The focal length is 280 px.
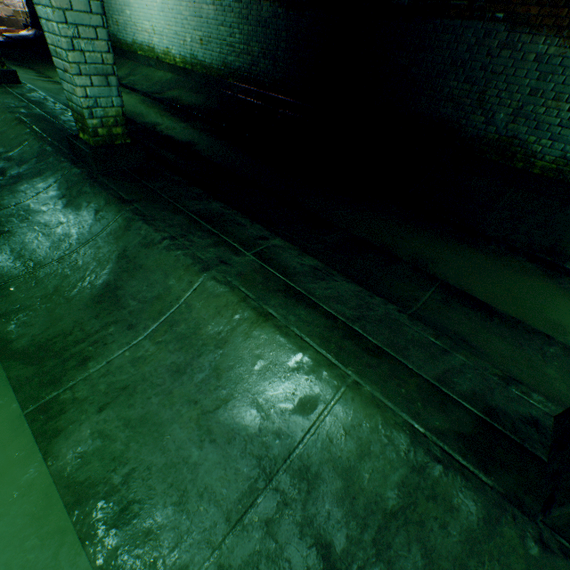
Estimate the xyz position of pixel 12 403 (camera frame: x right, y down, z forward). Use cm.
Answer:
(-168, 73, 176)

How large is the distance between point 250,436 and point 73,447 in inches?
36.8

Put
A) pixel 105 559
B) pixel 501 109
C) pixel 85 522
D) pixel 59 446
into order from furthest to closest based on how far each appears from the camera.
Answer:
1. pixel 501 109
2. pixel 59 446
3. pixel 85 522
4. pixel 105 559

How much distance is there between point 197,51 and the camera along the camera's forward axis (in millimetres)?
8203

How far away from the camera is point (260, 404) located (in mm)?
1637

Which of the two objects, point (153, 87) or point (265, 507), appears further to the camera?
point (153, 87)

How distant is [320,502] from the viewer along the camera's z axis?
4.47 ft

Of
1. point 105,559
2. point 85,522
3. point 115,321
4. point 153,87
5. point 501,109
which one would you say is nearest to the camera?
point 105,559

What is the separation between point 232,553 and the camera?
4.14 ft

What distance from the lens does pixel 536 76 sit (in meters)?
4.05

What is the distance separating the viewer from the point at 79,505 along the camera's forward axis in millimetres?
1344

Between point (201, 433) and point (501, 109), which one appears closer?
point (201, 433)

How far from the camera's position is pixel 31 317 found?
2.07 m

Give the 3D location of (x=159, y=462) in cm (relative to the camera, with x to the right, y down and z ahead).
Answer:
(-65, 93, 149)

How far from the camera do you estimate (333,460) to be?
1444mm

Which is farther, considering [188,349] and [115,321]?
[115,321]

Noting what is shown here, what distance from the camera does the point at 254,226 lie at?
8.97 ft

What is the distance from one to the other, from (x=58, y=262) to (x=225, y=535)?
97.0 inches

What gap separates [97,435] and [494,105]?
20.9ft

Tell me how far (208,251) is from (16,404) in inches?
61.4

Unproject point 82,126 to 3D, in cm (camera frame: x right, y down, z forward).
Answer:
(-222, -174, 312)

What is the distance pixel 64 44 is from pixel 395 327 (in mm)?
3738

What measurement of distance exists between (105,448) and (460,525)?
5.73 feet
